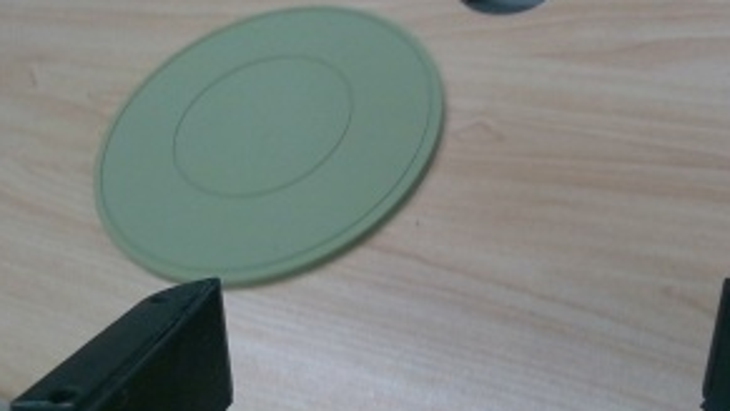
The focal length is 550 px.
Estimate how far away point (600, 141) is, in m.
0.213
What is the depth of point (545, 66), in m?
0.238
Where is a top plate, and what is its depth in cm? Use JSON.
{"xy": [272, 141], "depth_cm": 23.9}
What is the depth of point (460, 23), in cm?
26.0
